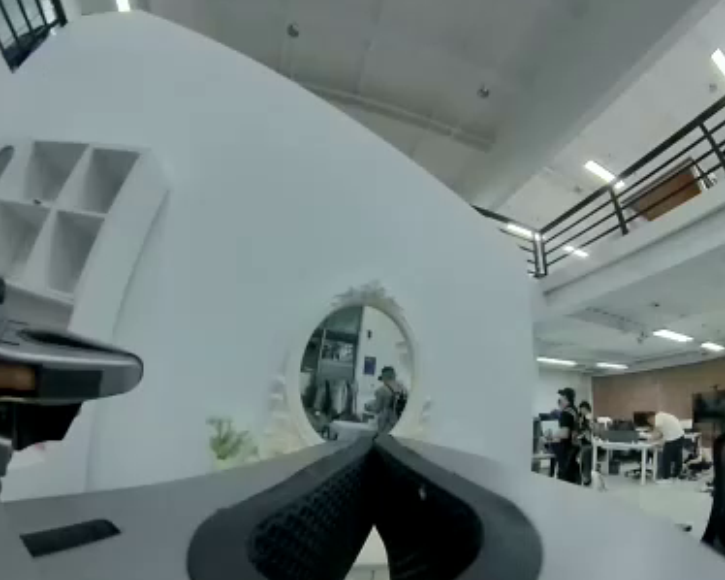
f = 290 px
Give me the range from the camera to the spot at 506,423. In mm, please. Approx. 1185 mm.
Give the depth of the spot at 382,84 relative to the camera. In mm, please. Approx. 4306 mm.
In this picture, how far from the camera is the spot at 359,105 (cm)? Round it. Approx. 466 cm.
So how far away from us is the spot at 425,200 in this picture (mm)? Approx. 1461 mm.
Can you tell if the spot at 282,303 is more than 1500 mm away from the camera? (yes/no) No.
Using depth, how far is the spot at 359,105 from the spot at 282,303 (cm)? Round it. Approx. 486 cm.
